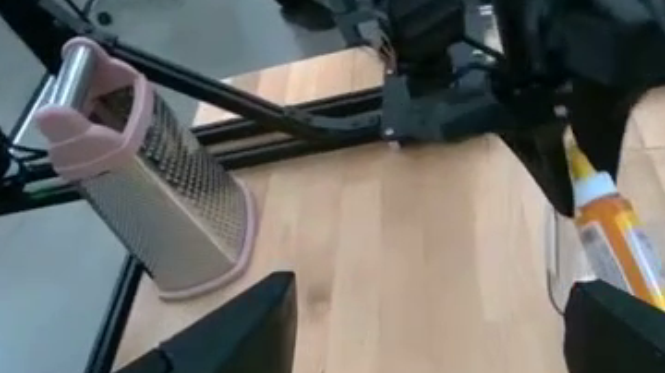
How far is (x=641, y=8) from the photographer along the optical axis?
0.274 metres

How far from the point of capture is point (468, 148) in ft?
2.080

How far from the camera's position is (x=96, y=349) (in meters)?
0.631

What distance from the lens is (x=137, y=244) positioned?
23.38 inches

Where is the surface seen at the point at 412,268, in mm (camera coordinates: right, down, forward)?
(77, 77, 562)

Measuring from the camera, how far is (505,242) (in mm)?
543

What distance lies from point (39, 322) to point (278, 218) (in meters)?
1.635

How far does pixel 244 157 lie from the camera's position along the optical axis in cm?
73.8

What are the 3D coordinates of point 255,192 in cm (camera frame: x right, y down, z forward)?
(-8.7, 0.8, 70.8)

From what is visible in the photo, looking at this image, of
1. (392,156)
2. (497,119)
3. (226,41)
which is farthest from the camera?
(226,41)

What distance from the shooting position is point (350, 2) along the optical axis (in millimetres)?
2126

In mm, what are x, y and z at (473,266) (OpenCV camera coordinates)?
(130, 73, 539)

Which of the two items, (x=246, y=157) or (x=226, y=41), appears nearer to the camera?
(x=246, y=157)

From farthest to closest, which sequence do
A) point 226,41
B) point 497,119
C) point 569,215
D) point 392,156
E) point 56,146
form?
point 226,41 → point 392,156 → point 56,146 → point 569,215 → point 497,119

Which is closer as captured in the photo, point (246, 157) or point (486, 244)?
point (486, 244)

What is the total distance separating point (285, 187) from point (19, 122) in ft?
8.557

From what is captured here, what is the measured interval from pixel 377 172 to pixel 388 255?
11.4cm

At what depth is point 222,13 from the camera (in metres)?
2.876

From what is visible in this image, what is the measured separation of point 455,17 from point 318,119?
8.07 inches

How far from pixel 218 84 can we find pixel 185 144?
0.288 ft

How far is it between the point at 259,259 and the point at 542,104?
392 mm

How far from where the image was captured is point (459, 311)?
515 millimetres
